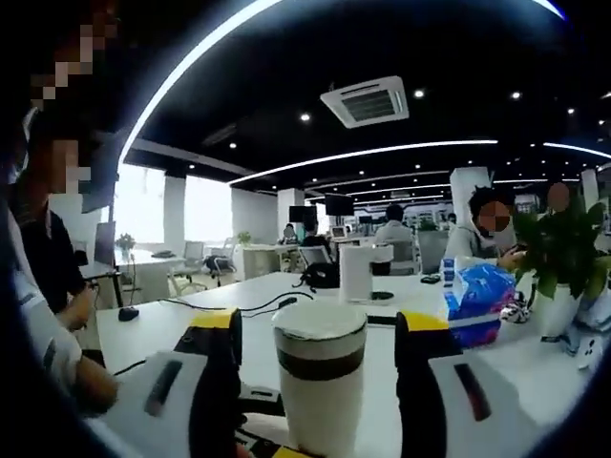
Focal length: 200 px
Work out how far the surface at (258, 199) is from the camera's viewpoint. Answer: 631.2cm
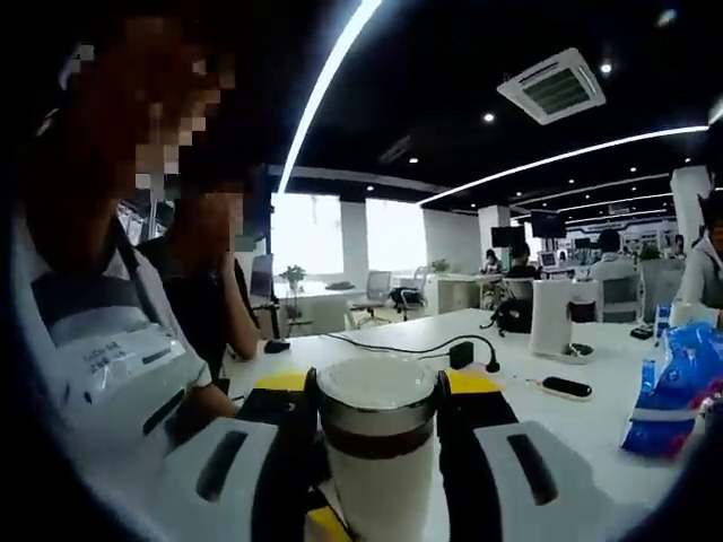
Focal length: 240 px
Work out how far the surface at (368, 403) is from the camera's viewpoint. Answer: 8.0cm
